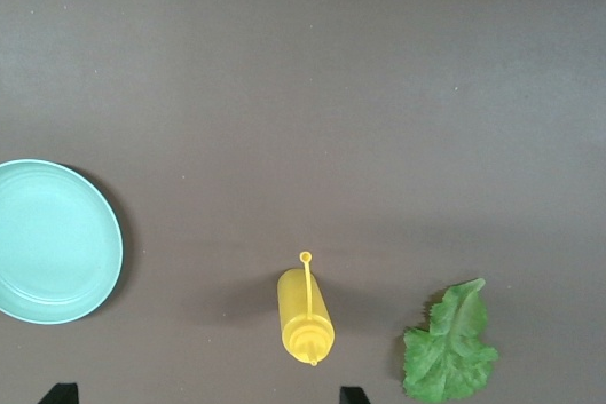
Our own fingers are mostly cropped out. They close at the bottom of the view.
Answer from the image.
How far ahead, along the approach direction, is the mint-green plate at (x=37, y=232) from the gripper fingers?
Approximately 373 mm

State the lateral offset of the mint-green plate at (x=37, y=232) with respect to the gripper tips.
Left: 232 mm

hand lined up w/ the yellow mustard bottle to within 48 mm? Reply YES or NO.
NO

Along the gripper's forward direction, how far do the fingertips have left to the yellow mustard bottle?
Approximately 223 mm

